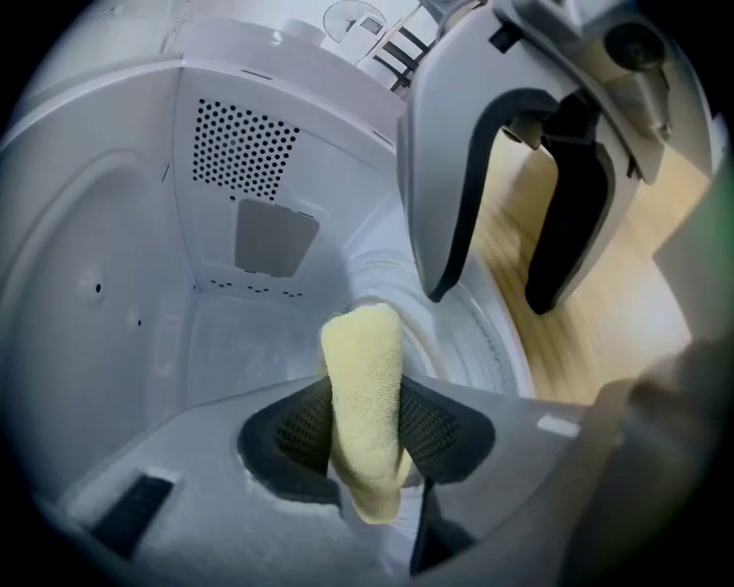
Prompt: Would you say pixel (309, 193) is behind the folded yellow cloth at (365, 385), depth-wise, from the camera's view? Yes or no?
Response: Yes.

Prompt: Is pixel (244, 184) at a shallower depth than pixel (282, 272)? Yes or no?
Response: Yes.

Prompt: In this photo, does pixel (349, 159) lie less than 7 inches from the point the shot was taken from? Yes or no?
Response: Yes.

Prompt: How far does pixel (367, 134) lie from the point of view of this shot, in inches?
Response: Its depth is about 3.3 inches.

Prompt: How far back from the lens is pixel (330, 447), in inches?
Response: Pixel (330, 447) sits about 3.3 inches away.

